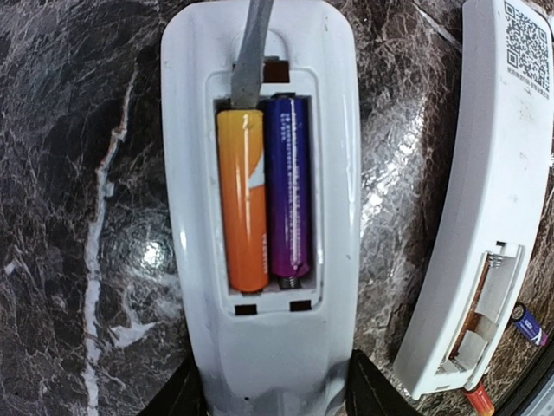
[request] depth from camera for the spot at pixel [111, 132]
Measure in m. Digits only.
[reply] 0.079
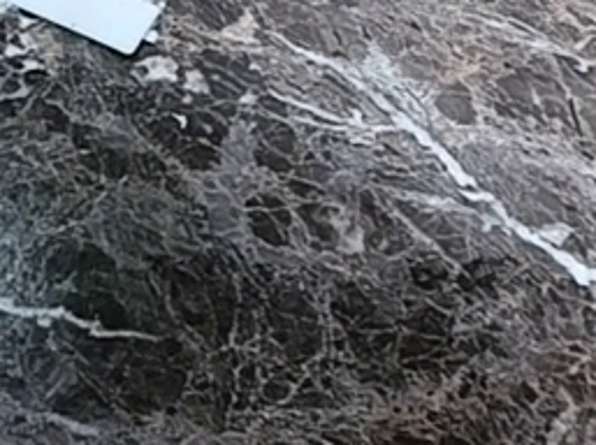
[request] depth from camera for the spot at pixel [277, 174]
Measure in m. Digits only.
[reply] 0.273
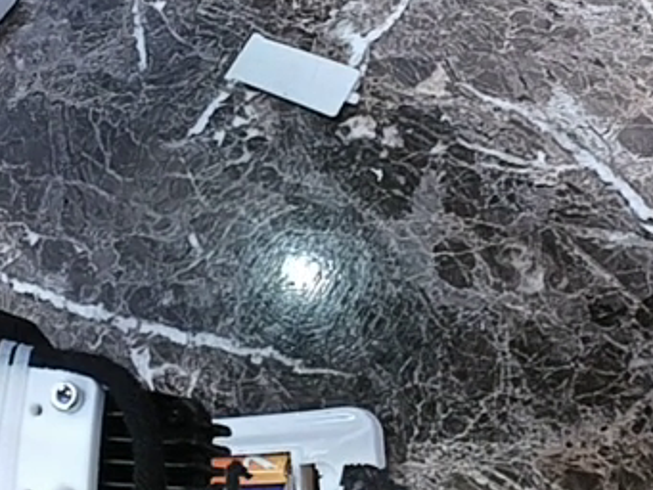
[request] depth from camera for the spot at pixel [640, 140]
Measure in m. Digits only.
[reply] 0.223
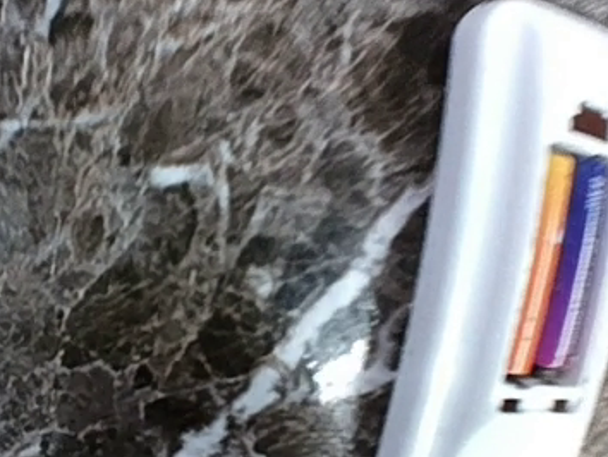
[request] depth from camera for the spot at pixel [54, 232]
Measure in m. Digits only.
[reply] 0.100
